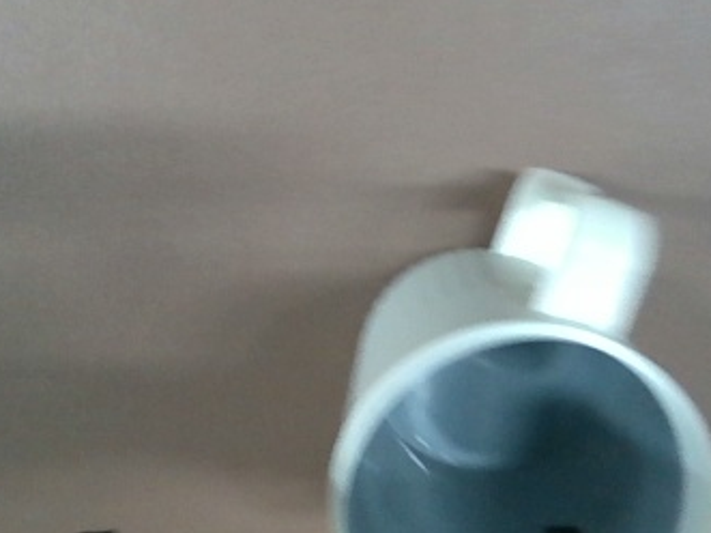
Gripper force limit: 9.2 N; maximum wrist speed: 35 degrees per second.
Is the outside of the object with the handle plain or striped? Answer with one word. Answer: Plain
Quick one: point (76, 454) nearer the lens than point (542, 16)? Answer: no
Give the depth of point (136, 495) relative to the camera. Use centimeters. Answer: about 28.4 cm
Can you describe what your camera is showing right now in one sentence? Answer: A slightly blurry white mug with a grey-blue-looking interior sits on a plain brownish surface, with its handle pointing toward the top right.
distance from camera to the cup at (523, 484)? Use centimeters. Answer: about 24.6 cm
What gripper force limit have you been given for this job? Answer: The gripper force limit is 9.2 N.
